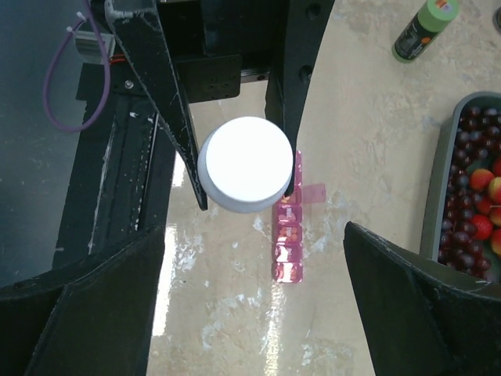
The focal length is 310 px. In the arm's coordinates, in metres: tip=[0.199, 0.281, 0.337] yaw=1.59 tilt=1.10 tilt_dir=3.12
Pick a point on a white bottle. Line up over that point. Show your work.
White bottle: pixel (246, 162)
Going straight down, the gripper lands at: (238, 251)
Error right in the image ≈ -0.004 m
Error up in the image ≈ 0.027 m
Image right, in the arm's axes = (cos(yaw), sin(yaw)) = (cos(1.59), sin(1.59)) = (-0.019, 1.000)
Image up, in the arm's axes = (-sin(yaw), cos(yaw)) = (-1.000, -0.019)
Move = error right · image right + error up · image up = -0.004 · (-0.019, 1.000) + 0.027 · (-1.000, -0.019) = (-0.027, -0.005) m
Goal = tip + move = (0.199, 0.281) + (-0.027, -0.005) = (0.172, 0.276) m
Distance to move = √((-0.027)² + (-0.005)²) = 0.027 m
Lined up before moving (within 0.02 m)? 0.027 ≥ 0.02, so no
